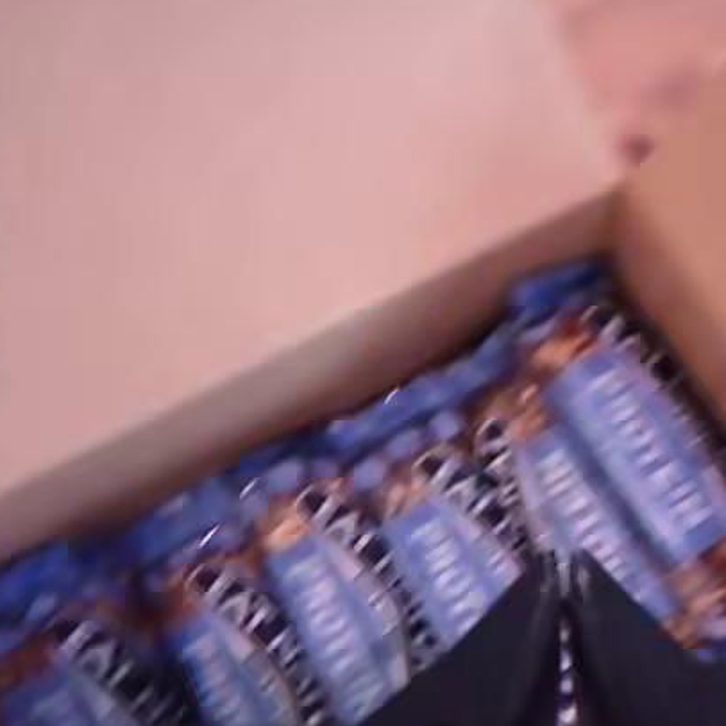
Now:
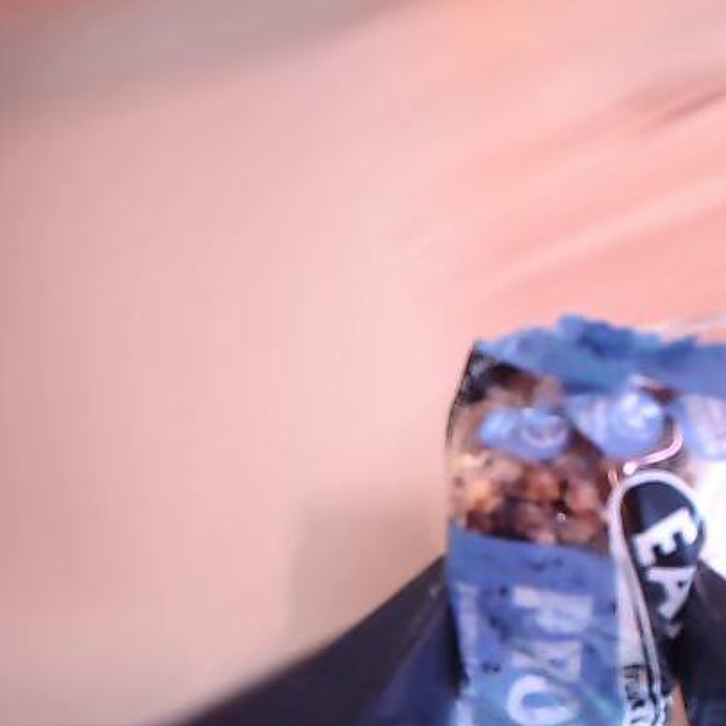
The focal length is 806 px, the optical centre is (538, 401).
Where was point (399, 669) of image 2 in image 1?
on the gripper
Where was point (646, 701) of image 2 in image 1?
moved
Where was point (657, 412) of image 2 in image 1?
moved
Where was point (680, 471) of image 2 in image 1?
moved
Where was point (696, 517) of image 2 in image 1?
moved
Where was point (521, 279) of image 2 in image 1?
out of view
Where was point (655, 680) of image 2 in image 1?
moved
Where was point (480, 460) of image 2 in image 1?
moved
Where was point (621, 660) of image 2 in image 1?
moved
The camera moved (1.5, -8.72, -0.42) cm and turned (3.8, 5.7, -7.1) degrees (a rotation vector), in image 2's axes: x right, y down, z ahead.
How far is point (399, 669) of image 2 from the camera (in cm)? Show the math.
In image 1: it moves with the camera, so can't triangulate
Depth ≈ 9.3 cm
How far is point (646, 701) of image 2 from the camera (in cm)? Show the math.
In image 1: it moved, so can't triangulate
Depth ≈ 10.4 cm
